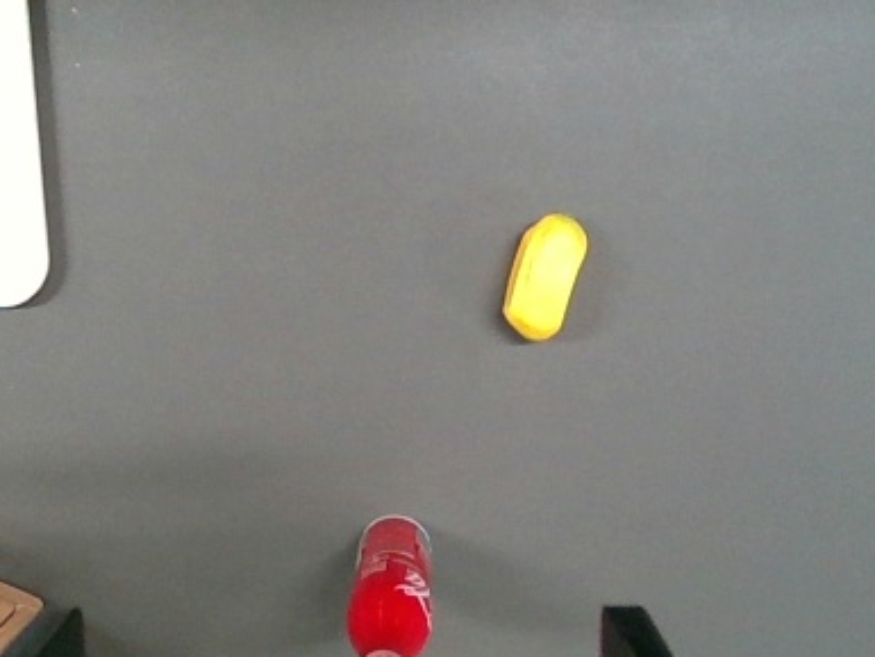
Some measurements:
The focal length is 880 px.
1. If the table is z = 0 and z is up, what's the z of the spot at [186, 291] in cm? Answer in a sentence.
Relative to the table, the height of the spot at [186, 291] is 0.0 centimeters.
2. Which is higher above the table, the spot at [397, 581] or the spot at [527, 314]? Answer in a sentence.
The one that's higher is the spot at [397, 581].
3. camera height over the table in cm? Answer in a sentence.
The camera is 61.2 centimeters above the table.
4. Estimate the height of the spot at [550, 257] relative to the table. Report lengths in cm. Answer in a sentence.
Measured up from the table, the spot at [550, 257] is at 4.3 centimeters.
